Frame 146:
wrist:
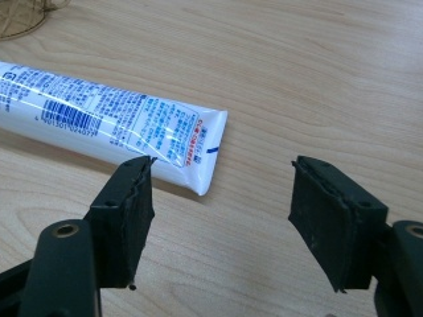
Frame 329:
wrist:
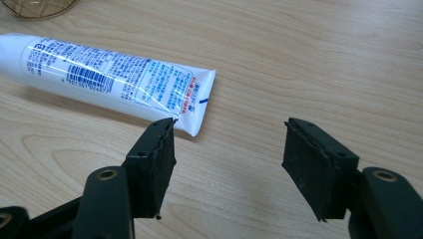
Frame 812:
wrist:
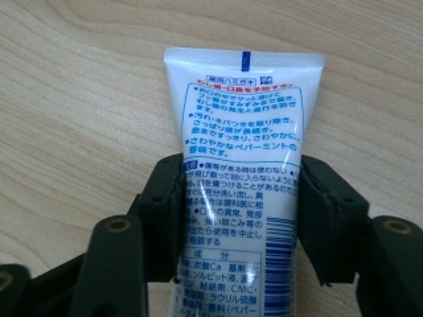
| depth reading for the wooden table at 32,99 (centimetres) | 13 |
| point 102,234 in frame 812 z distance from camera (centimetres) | 6 |
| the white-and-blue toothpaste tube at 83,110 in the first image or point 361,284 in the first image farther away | white-and-blue toothpaste tube at 83,110 in the first image |
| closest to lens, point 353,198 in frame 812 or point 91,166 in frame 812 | point 353,198 in frame 812 |
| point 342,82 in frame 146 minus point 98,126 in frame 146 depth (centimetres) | 7 |
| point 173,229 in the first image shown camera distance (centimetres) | 15 |
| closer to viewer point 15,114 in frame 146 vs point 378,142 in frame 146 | point 15,114 in frame 146 |
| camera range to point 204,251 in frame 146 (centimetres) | 14 |
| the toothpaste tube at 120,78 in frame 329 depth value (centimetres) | 15 |
